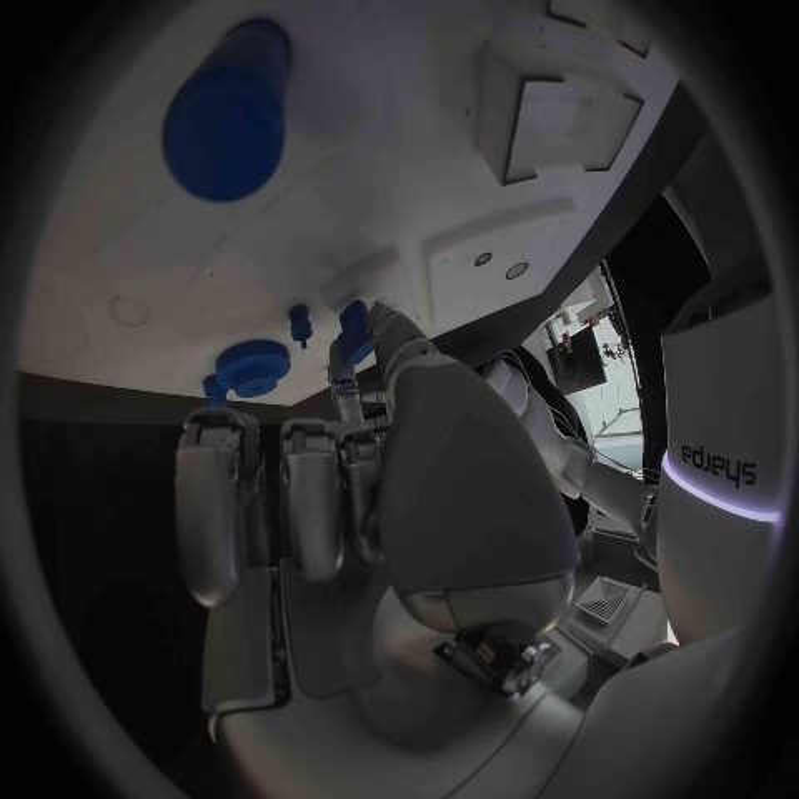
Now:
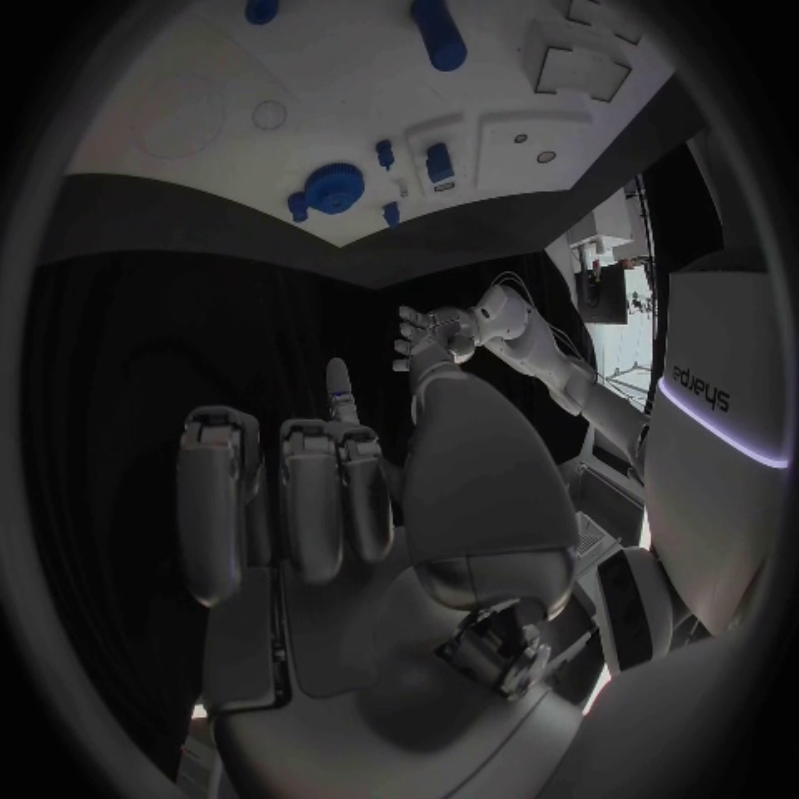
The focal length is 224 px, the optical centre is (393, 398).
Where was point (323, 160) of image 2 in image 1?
[230, 341]
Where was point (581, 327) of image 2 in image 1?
[563, 401]
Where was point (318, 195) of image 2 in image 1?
[231, 382]
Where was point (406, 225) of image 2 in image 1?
[362, 375]
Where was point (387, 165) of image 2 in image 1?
[302, 340]
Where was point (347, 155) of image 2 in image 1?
[256, 331]
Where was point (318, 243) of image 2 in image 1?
[265, 406]
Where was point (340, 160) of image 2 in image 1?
[250, 337]
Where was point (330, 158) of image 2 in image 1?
[237, 338]
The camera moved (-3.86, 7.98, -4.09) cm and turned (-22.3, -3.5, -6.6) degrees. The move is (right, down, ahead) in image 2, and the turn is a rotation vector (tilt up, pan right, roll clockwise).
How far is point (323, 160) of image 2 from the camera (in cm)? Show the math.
Same point in image 1: (230, 341)
Lens distortion: too large to triangulate
Estimated depth ≈ 15.0 cm
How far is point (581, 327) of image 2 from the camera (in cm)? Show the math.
Same point in image 1: (563, 401)
Lens distortion: too large to triangulate
Estimated depth ≈ 126.4 cm
